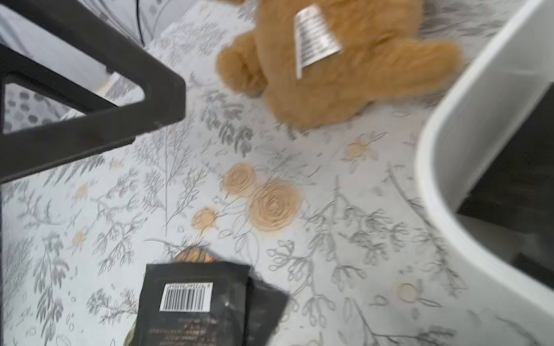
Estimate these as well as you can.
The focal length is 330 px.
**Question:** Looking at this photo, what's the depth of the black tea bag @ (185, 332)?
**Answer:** 19.0 cm from the camera.

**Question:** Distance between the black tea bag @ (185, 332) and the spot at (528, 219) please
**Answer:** Straight line: 17.9 cm.

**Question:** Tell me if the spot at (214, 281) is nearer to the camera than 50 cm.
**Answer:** yes

